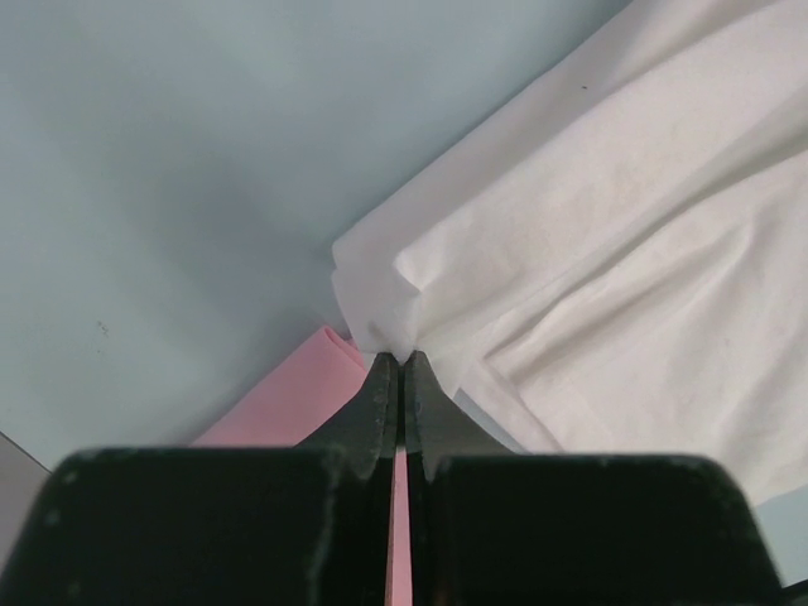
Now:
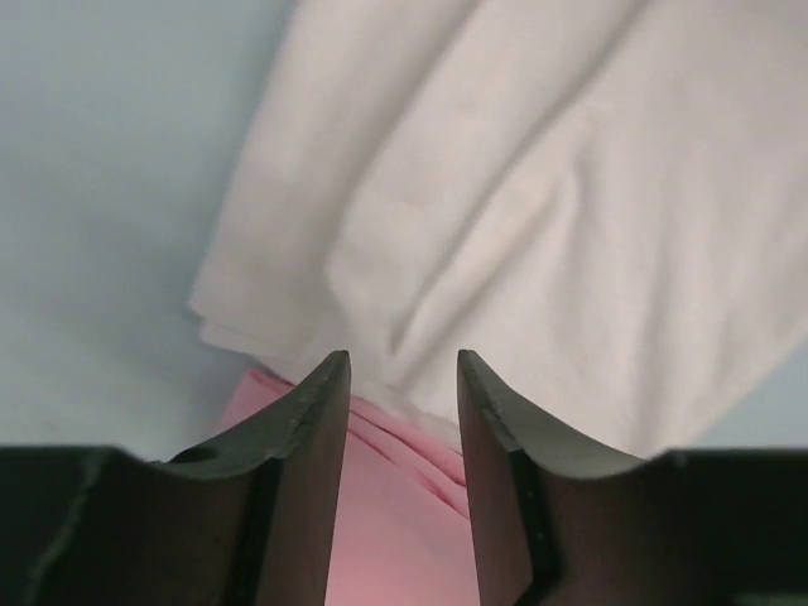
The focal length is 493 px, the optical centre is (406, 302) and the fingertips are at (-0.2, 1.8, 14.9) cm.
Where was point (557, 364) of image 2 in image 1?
[662, 398]
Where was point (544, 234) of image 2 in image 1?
[705, 271]
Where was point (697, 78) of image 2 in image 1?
out of view
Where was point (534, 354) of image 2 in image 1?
[647, 383]
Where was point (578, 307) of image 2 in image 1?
[706, 351]
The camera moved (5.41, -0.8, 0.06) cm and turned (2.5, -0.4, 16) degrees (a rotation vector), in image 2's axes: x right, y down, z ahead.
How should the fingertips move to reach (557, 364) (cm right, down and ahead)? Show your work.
In image 1: (662, 398)
Lens distortion: small
Corrected for the turn = (662, 398) rotated by (-2.5, 0.4, -16) degrees = (688, 345)
Shift in x = 688 − 557 = 131 px
Pixels from centre = 688 − 406 = 282 px
Depth = (focal length × move right − pixels from centre × move ahead) ÷ shift = (493 × 5.41 − 282 × 0.06) ÷ 131 = (2667.13 − 16.92) ÷ 131 = 2650.21 ÷ 131 = 20.2 cm
Right of the camera = (x − centre x) × depth ÷ focal length = (557 − 406) × 20.2 ÷ 493 = 6.2 cm
Down from the camera = (y − centre y) × depth ÷ focal length = (364 − 302) × 20.2 ÷ 493 = 2.5 cm
From the fingertips = (right, down, depth) − fingertips = (6.2, 2.5, 20.2) − (-0.2, 1.8, 14.9) = (6.4, 0.7, 5.3) cm
Between the fingers? no
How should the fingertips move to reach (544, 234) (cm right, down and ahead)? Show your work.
In image 1: (705, 271)
Lens distortion: small
Corrected for the turn = (705, 271) rotated by (-2.5, 0.4, -16) degrees = (691, 211)
Shift in x = 691 − 544 = 147 px
Pixels from centre = 691 − 406 = 285 px
Depth = (focal length × move right − pixels from centre × move ahead) ÷ shift = (493 × 5.41 − 285 × 0.06) ÷ 147 = (2667.13 − 17.1) ÷ 147 = 2650.03 ÷ 147 = 18.0 cm
Right of the camera = (x − centre x) × depth ÷ focal length = (544 − 406) × 18.0 ÷ 493 = 5.0 cm
Down from the camera = (y − centre y) × depth ÷ focal length = (234 − 302) × 18.0 ÷ 493 = -2.5 cm
From the fingertips = (right, down, depth) − fingertips = (5.0, -2.5, 18.0) − (-0.2, 1.8, 14.9) = (5.2, -4.3, 3.1) cm
Between the fingers? no
